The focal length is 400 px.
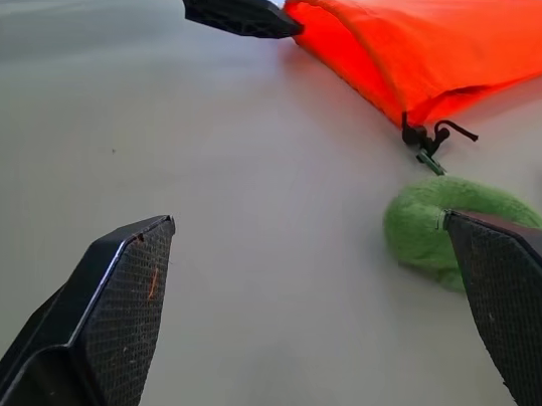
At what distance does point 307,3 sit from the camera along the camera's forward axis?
28.7 centimetres

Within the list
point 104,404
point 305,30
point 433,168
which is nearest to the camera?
point 104,404

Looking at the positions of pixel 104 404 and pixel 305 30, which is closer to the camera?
pixel 104 404

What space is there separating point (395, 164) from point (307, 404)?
0.142m

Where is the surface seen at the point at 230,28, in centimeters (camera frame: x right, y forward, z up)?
(-2.8, 27.8, 12.2)

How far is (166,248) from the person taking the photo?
0.320ft

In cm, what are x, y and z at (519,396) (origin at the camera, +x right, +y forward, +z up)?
(4.5, 7.0, -3.5)

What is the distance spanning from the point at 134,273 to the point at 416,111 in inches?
8.29

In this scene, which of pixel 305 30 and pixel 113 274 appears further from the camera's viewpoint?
pixel 305 30

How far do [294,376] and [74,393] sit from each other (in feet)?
0.289

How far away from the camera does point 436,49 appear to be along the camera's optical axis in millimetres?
257

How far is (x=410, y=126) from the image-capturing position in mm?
232

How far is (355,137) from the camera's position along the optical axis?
0.782 ft

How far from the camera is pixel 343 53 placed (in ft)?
0.920

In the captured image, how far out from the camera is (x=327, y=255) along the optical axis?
0.172 meters

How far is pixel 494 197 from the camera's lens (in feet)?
0.563

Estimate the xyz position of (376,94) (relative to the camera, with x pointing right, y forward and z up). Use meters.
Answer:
(0.067, 0.254, 0.069)

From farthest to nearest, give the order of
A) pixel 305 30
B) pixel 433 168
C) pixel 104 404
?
pixel 305 30 → pixel 433 168 → pixel 104 404

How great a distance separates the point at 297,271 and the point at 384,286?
3.6cm

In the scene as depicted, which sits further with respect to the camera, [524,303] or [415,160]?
[415,160]

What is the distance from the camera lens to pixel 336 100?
26.5 cm

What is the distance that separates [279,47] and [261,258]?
20.6 cm

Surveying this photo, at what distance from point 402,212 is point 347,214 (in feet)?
0.101
